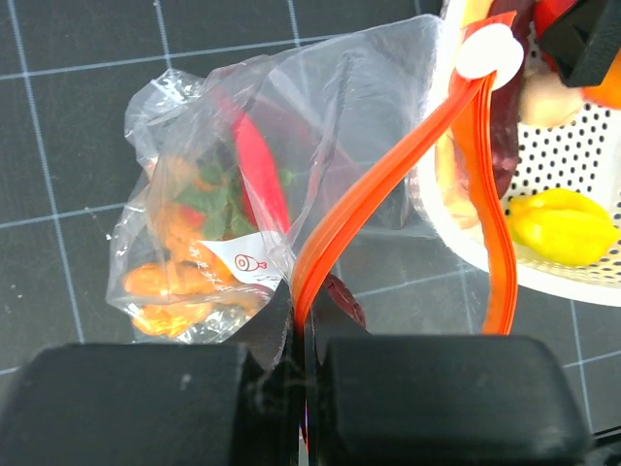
### camera to point (93, 189) distance pls
Use a full sentence.
Point (93, 189) is at a depth of 29.0 cm.

### Estimate the real-world distance between point (494, 73) and point (229, 239). Use a full sentence.
distance from point (494, 73) to point (229, 239) is roughly 19.1 cm

### Tell me how far into the scene point (370, 50) sits, measured from the camera. Use a full sentence.
Point (370, 50) lies at roughly 30.7 cm from the camera.

### distance from camera to point (494, 73)? Use a full sentence.
Point (494, 73) is at a depth of 10.1 cm.

### Roughly how far is point (56, 84) from point (370, 50) in the actual scene? Use a full sentence.
The actual distance between point (56, 84) and point (370, 50) is close to 24.3 cm.

### Estimate the camera's range to point (82, 248). Use a full sentence.
Point (82, 248) is at a depth of 28.9 cm.

